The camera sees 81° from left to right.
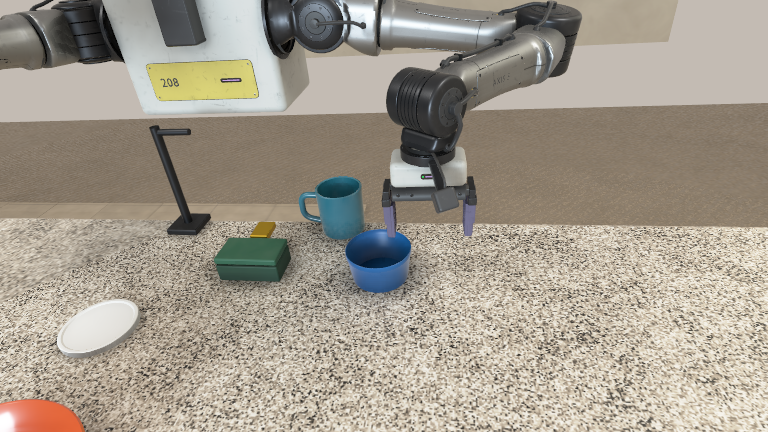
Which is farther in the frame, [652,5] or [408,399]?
[652,5]

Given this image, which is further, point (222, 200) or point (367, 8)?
point (222, 200)

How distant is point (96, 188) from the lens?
318.4 cm

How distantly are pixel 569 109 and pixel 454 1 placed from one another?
2.485 m

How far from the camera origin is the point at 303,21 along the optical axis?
75.5cm

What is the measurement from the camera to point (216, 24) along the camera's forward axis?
784 millimetres

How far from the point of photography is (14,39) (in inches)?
29.27

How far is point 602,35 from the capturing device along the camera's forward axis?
17.868 ft

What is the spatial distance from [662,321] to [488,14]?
0.521 m

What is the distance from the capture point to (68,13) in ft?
2.657

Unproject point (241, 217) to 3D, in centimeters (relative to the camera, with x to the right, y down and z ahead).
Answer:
(-84.2, 0.9, 268.0)

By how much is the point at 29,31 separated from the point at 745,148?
12.115 ft

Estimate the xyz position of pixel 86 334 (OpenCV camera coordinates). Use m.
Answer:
(-0.412, 0.164, 0.628)

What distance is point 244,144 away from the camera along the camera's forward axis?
3665mm

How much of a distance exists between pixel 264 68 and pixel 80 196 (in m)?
2.945

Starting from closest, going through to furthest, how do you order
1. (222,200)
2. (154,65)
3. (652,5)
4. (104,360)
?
(104,360) < (154,65) < (222,200) < (652,5)

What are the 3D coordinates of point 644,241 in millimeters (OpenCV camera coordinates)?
(414, 41, 721)

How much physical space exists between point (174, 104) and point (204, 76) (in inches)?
3.72

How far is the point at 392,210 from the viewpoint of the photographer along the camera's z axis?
0.606m

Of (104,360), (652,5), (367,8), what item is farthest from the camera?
(652,5)

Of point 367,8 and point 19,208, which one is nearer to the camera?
point 367,8

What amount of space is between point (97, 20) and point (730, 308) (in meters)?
1.111

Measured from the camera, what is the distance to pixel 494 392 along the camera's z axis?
512 millimetres
